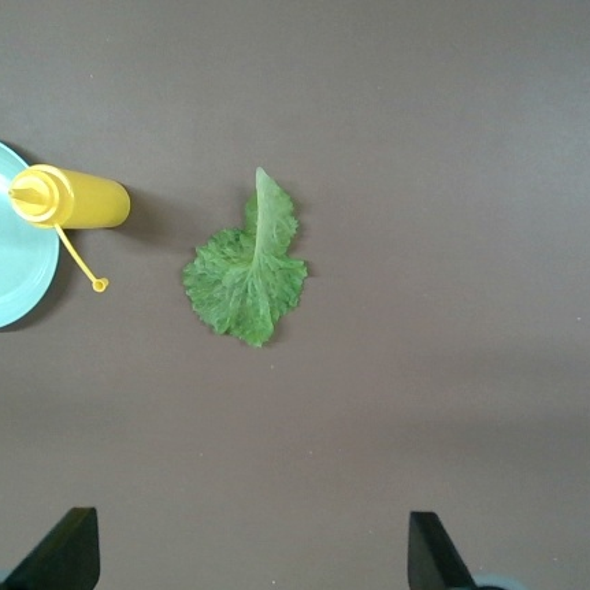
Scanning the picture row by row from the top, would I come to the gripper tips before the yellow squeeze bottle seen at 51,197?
No.
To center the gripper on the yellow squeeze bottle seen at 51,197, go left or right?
Going by the photo, left.
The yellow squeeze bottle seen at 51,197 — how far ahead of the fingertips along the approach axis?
About 241 mm.
